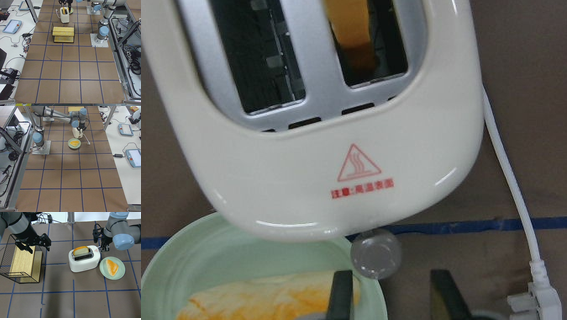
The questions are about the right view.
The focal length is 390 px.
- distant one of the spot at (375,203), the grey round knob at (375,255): the grey round knob at (375,255)
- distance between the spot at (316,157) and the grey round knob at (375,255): 2.3 inches
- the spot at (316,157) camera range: 6.1 inches
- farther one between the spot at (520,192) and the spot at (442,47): the spot at (520,192)
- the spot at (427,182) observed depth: 6.2 inches
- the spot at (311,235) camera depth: 6.4 inches
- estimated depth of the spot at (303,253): 12.5 inches
